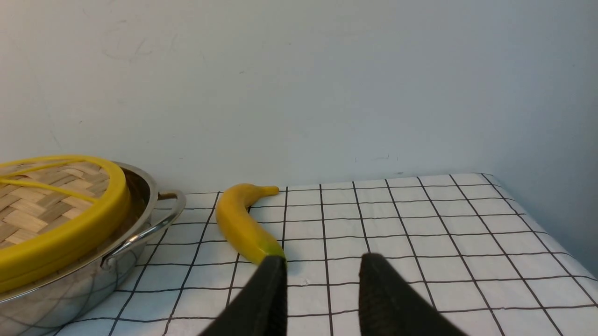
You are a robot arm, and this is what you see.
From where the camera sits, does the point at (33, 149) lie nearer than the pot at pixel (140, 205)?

No

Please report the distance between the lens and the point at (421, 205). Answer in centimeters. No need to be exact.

56 cm

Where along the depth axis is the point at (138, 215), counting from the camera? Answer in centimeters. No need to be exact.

45 cm

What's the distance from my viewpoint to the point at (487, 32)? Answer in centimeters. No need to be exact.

54 cm

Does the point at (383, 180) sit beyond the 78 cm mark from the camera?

No

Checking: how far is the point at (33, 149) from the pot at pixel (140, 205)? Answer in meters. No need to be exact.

0.23 m

